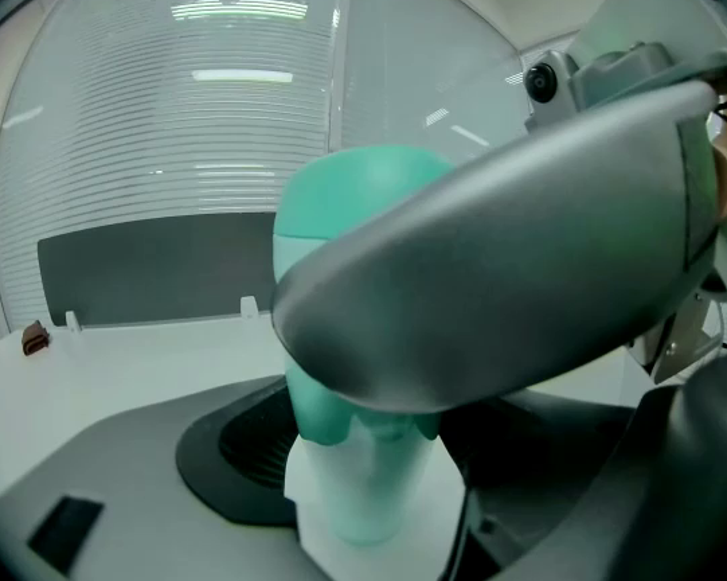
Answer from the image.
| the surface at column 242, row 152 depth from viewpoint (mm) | 393 |
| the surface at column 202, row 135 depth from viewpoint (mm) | 336 |
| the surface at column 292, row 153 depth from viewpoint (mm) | 443 |
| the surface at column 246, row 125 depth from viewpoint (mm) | 374 |
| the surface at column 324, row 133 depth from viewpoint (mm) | 457 |
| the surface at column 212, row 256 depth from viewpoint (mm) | 402 |
